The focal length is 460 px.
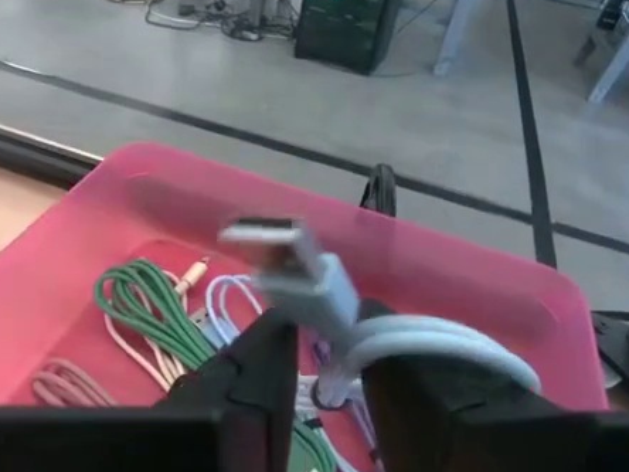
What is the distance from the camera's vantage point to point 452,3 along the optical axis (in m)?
2.717

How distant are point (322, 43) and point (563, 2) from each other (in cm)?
257.5

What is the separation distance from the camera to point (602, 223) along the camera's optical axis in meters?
1.842

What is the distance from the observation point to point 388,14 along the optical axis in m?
2.293

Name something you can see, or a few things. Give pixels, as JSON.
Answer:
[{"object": "white USB cable", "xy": [306, 282]}]

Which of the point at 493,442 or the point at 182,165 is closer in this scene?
the point at 493,442

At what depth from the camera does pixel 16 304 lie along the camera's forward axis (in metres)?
0.200

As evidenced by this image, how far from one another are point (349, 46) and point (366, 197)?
2.298 m

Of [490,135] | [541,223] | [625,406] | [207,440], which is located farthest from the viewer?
[490,135]

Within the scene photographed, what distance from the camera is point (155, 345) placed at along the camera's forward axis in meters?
0.240

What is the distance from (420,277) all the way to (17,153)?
30.3 cm

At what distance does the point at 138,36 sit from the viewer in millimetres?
2586

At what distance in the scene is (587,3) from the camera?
3.780m

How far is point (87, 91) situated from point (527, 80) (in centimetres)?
240.2

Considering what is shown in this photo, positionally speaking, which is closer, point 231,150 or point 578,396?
point 578,396

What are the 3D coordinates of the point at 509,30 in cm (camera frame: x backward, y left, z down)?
(-325.6, -133.8, -141.8)

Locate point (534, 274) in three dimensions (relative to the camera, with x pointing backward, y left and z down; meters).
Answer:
(-0.249, -0.115, 0.020)

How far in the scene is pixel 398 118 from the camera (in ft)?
7.249
